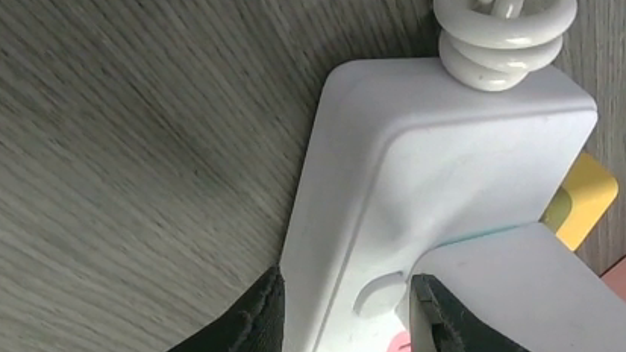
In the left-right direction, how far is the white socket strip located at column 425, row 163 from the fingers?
0.02 metres right
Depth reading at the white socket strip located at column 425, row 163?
0.14 metres
